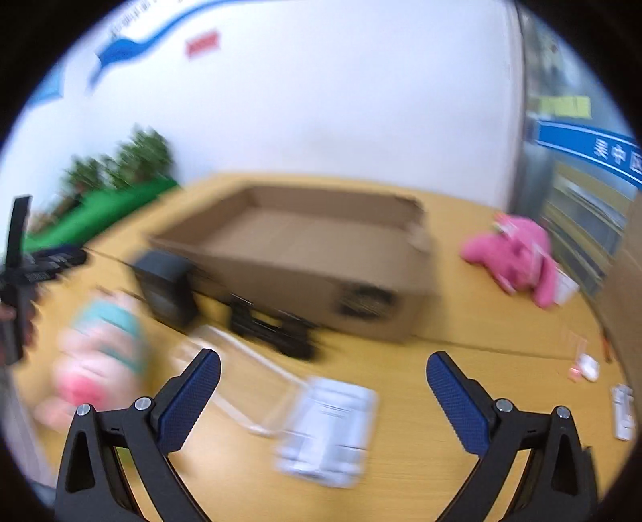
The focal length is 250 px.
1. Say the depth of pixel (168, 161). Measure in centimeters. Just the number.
114
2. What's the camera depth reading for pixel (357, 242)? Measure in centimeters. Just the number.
52
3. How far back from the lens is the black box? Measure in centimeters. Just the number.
25
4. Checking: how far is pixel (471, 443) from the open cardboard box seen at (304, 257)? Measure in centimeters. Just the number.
42
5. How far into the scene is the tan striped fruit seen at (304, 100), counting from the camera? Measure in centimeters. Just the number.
not in the image
